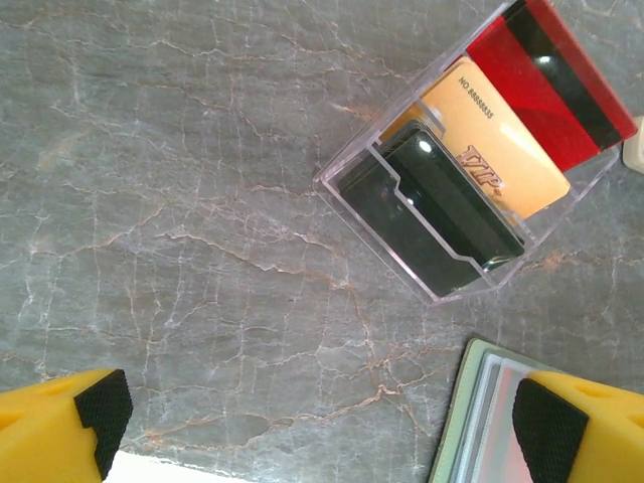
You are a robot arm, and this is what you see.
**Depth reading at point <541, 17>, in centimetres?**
18.6cm

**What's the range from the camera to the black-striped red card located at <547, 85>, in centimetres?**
19.9cm

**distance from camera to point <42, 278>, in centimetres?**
18.0cm

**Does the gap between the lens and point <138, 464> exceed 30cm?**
no

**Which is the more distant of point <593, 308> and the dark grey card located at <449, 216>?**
point <593, 308>

